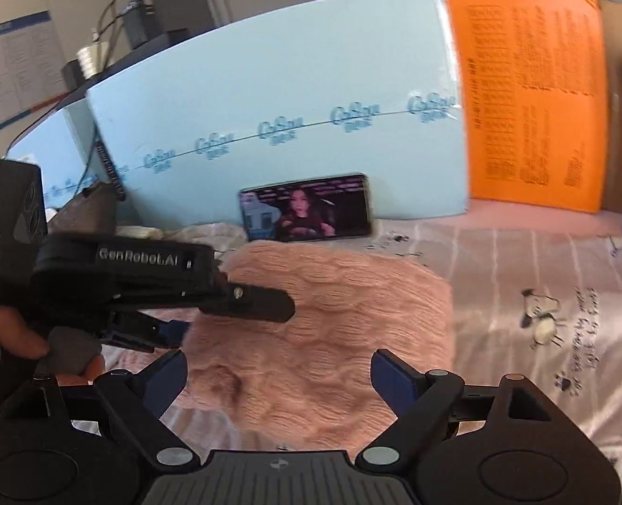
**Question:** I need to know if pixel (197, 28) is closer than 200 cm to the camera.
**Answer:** no

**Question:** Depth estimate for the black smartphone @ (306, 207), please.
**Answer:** 42.0 cm

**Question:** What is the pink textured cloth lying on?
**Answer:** The striped, patterned bedcover

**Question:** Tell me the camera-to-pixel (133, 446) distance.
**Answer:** 5.5 cm

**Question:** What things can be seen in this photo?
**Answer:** There is a folded pink textured cloth, a phone playing a video, pale blue boards, an orange board with printed text, a patterned bedcover, and a black gripper with part of a hand.

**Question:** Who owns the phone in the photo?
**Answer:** The photo doesn't show who owns the phone, so I can't tell.

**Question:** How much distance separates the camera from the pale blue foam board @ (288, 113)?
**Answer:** 37.5 cm

